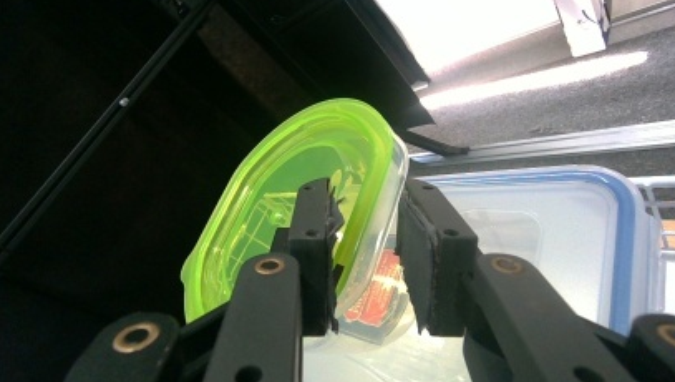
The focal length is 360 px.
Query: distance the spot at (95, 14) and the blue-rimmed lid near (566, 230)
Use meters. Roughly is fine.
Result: 1.23 m
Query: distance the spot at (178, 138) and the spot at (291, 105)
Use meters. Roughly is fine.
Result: 0.46 m
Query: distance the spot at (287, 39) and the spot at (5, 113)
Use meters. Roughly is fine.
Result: 0.87 m
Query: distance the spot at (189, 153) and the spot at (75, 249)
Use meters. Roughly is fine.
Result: 0.42 m
